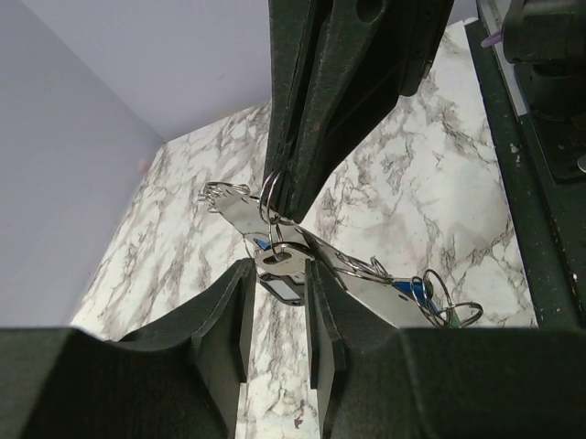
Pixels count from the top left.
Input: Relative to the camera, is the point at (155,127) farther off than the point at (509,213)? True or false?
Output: True
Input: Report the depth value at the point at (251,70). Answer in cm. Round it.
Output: 74
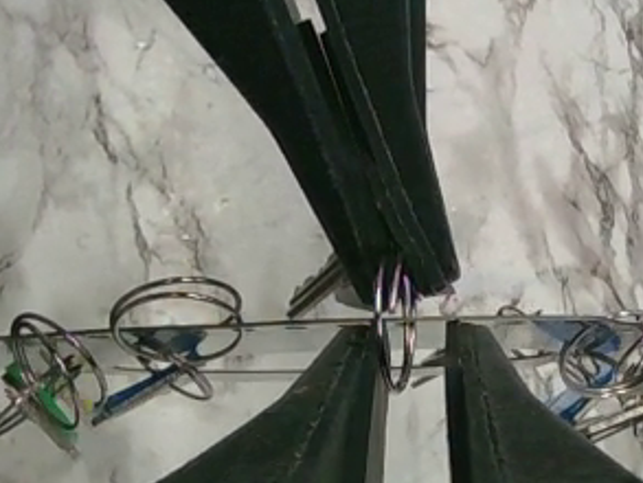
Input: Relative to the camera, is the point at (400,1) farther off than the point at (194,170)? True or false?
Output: False
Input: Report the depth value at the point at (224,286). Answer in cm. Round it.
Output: 36
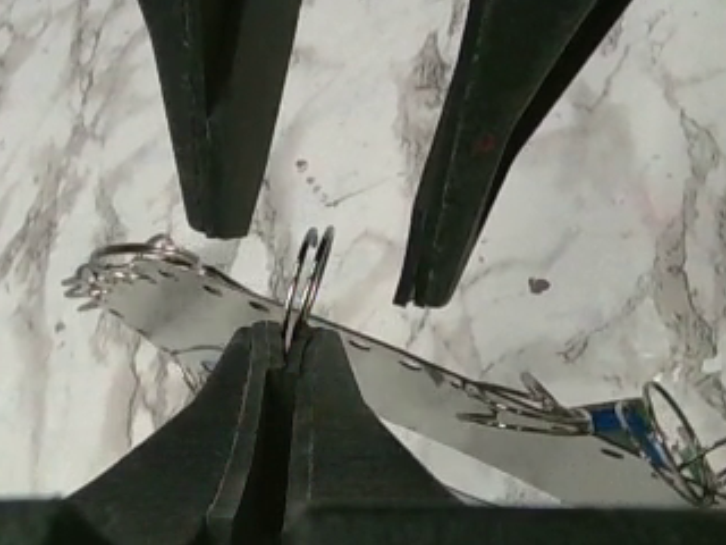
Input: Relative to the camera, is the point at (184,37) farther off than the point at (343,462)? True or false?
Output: True
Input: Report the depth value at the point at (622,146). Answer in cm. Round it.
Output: 39
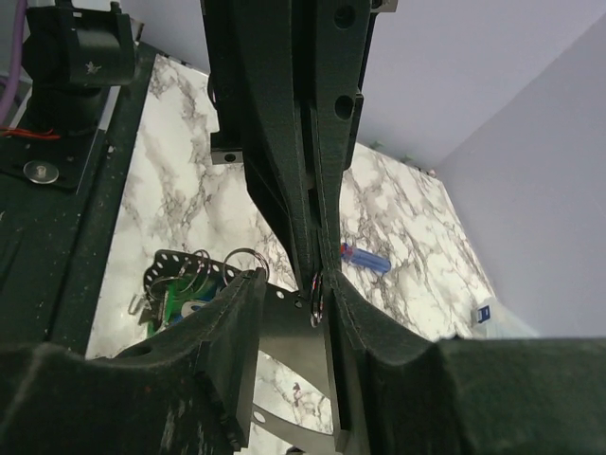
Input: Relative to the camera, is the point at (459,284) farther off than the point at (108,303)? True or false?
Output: True
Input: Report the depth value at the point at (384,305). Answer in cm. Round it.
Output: 56
